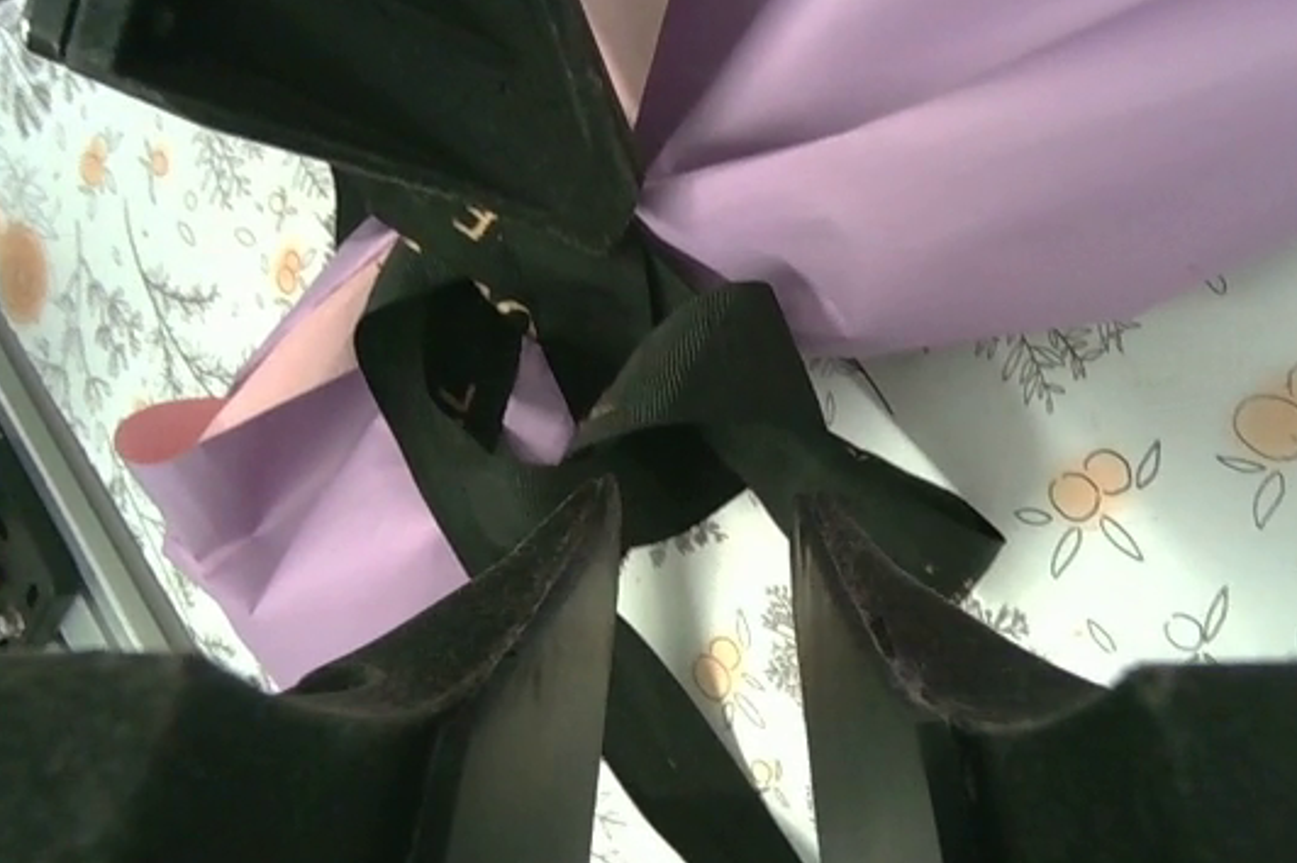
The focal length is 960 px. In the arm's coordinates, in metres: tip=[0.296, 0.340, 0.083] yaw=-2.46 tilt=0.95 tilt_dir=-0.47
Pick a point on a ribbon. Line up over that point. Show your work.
Ribbon: pixel (698, 379)
Spot straight below the gripper: (864, 467)
Gap right in the picture ~ -0.007 m
Gap up in the picture ~ 0.020 m
Picture right, in the arm's axes = (cos(yaw), sin(yaw)) = (cos(-2.46), sin(-2.46)) = (-0.777, -0.630)
Picture up, in the arm's axes = (-sin(yaw), cos(yaw)) = (0.630, -0.777)
Move = gap right * picture right + gap up * picture up = -0.007 * (-0.777, -0.630) + 0.020 * (0.630, -0.777) = (0.018, -0.011) m
New position = tip + move = (0.296, 0.340) + (0.018, -0.011) = (0.314, 0.329) m
Distance to move = sqrt(0.018**2 + (-0.011)**2) = 0.021 m
Lined up already (within 0.02 m)? 0.021 >= 0.02, so no
